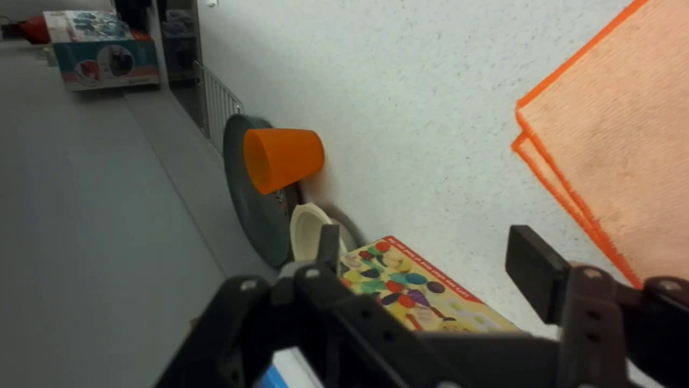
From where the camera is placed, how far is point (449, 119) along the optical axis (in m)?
0.316

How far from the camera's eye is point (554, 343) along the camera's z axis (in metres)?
0.093

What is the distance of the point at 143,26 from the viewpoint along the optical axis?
1.277 metres

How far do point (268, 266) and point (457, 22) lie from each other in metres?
0.546

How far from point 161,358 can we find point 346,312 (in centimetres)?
58.0

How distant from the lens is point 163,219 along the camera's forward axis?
2.635ft

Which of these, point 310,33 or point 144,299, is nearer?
point 310,33

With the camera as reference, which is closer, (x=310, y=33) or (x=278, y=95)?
(x=310, y=33)

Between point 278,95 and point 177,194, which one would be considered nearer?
point 278,95

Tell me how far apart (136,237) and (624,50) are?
79.1cm

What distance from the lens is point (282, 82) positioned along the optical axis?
1.764 ft

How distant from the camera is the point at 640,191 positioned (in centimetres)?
21.8

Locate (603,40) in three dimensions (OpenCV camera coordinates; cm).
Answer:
(13.8, -8.3, 21.2)

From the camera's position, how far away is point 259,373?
111mm

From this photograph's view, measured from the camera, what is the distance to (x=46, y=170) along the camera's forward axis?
35.51 inches

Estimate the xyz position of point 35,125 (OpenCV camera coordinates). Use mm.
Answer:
(-833, -184, 1059)

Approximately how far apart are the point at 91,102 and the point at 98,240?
2.194 feet

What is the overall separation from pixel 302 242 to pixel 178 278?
263 mm

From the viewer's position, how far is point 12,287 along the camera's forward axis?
636mm

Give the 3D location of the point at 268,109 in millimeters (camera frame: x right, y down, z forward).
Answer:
(-117, -130, 599)

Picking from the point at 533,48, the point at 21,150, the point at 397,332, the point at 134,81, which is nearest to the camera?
the point at 397,332

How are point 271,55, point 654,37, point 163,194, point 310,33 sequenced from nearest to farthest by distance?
1. point 654,37
2. point 310,33
3. point 271,55
4. point 163,194

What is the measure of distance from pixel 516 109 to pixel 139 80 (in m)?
1.321
